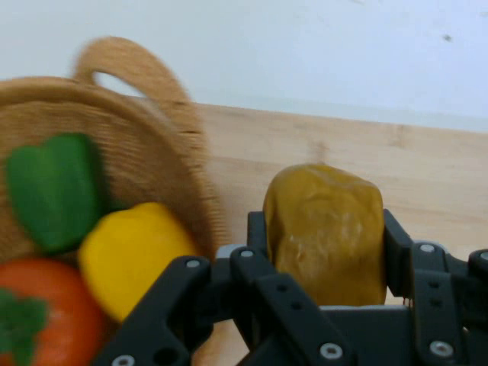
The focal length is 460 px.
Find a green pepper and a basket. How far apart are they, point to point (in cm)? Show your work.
Green pepper: pixel (54, 191), depth ≈ 32.0 cm
Basket: pixel (144, 72), depth ≈ 27.3 cm
Gap in the image plane ≈ 10.1 cm
Depth gap = 32.0 - 27.3 = 4.7 cm
Total distance = sqrt(gap in the image plane^2 + depth gap^2) = sqrt(10.1^2 + 4.7^2) = 11.1 cm
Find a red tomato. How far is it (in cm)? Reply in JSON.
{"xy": [39, 313], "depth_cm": 29.5}
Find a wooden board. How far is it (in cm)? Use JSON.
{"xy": [427, 174], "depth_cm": 37.7}
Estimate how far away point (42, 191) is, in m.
0.32
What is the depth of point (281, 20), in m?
0.43
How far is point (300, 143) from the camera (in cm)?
38.8
